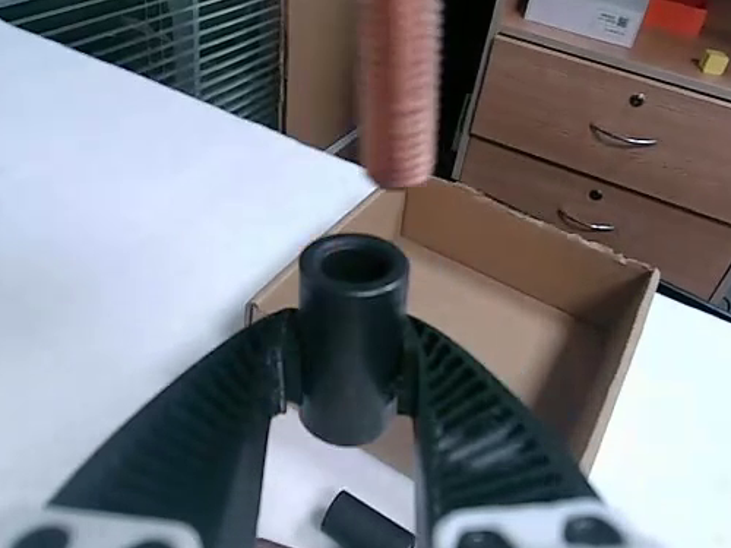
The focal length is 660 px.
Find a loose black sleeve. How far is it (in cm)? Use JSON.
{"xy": [367, 532], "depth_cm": 24.8}
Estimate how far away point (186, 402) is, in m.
0.103
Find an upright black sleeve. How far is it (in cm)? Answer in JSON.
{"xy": [354, 320], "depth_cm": 11.5}
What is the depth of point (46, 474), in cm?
26.2
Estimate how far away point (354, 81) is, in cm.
145.4
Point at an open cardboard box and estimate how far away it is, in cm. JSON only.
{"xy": [532, 309], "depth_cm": 38.4}
